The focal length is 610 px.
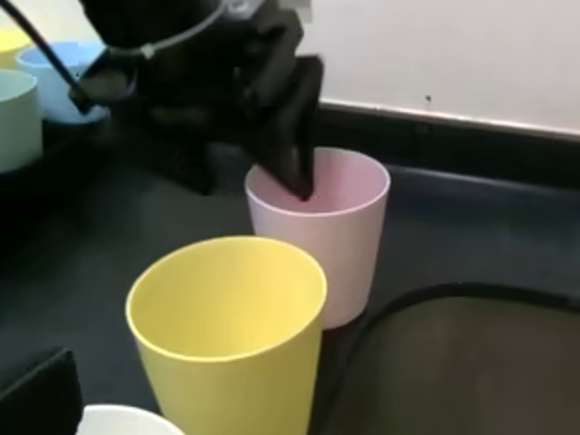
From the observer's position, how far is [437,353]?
1.146 feet

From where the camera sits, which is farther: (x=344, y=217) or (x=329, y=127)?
(x=329, y=127)

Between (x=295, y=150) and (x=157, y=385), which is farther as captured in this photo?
(x=295, y=150)

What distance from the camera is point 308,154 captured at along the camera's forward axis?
1.074ft

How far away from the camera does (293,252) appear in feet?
0.907

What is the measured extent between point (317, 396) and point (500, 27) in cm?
30.1

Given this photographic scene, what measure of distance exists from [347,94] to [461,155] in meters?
0.109

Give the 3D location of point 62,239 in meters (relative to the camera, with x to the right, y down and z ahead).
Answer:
(-0.151, 0.014, 0.439)

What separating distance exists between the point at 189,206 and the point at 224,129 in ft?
0.649

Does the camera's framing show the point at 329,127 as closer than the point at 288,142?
No

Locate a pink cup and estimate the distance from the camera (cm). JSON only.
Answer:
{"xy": [334, 219], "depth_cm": 30.2}

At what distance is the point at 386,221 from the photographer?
440 millimetres

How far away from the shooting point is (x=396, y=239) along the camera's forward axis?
420 mm

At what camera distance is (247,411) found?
241 mm

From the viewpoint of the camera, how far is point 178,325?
0.914 ft

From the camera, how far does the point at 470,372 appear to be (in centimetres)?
33.4

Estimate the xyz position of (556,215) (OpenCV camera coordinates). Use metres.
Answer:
(0.199, -0.001, 0.434)

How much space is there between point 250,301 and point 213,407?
0.209ft

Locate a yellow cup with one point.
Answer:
(228, 342)
